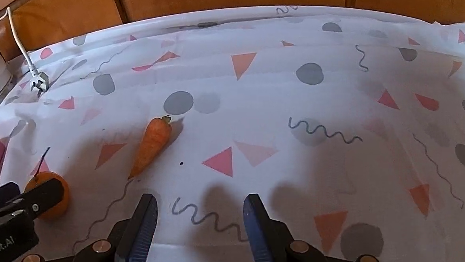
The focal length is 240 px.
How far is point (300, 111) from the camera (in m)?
0.211
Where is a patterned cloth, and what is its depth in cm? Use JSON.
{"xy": [373, 130], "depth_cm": 17.9}
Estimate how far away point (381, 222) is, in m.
0.125
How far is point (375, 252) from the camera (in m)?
0.112
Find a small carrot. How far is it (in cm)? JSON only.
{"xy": [157, 132], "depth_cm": 20.3}
